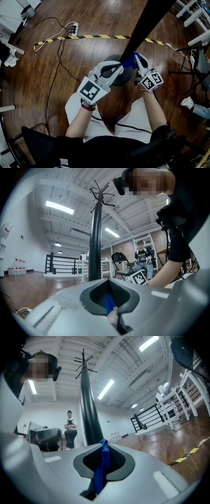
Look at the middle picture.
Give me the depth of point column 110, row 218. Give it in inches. Roughly 93.7 inches
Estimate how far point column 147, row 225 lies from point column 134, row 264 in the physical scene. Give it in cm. Roughly 256.2 centimetres
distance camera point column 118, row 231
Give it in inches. Roughly 138.0 inches
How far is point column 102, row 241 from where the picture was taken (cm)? Roughly 456.6 centimetres
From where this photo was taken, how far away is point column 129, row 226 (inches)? Roughly 115.4 inches
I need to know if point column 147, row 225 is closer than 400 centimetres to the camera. Yes
